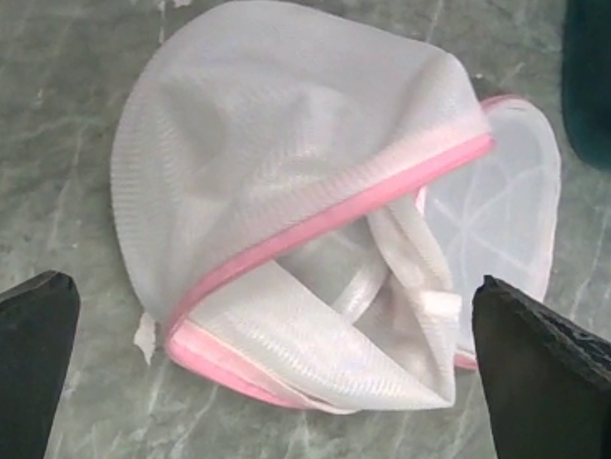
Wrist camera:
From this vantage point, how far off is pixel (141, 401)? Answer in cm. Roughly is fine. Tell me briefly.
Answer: I'd estimate 30 cm.
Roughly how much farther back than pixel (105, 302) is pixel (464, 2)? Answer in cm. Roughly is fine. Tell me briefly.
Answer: Around 13 cm deeper.
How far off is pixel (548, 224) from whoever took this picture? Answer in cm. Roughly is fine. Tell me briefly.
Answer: I'd estimate 46 cm.
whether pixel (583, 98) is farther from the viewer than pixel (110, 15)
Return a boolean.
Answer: true
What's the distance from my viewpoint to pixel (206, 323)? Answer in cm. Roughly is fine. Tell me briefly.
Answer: Roughly 26 cm.
